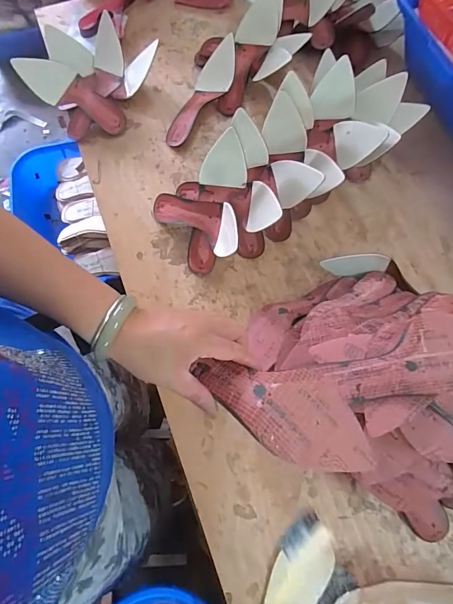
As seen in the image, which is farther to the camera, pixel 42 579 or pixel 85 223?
pixel 85 223

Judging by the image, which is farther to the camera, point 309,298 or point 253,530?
point 309,298

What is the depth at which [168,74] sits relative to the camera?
0.85m

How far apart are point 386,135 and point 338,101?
0.14m

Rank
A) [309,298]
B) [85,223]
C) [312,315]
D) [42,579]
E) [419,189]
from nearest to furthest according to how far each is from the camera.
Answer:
[42,579] → [312,315] → [309,298] → [419,189] → [85,223]

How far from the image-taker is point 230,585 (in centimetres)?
58.7

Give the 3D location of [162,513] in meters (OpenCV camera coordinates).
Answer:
(-0.195, 0.618, 1.223)

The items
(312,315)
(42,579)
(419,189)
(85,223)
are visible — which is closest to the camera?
(42,579)

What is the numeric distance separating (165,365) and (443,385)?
1.030ft

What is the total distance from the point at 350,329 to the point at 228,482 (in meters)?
0.29

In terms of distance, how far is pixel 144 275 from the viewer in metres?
0.71

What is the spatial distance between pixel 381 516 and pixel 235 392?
0.39 meters

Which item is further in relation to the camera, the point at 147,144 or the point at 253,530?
the point at 147,144

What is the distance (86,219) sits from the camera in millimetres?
1326

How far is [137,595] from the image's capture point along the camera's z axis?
0.66 metres

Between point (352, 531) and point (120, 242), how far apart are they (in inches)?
23.38

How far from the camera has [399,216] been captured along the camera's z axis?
0.76 m

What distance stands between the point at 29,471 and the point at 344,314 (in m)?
0.44

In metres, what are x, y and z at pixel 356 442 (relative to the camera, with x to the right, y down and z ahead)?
(0.121, 0.129, 0.396)

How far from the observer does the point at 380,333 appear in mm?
520

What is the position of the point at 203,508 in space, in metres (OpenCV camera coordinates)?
(-0.037, 0.298, 0.609)

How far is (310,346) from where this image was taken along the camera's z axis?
566mm

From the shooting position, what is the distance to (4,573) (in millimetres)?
224
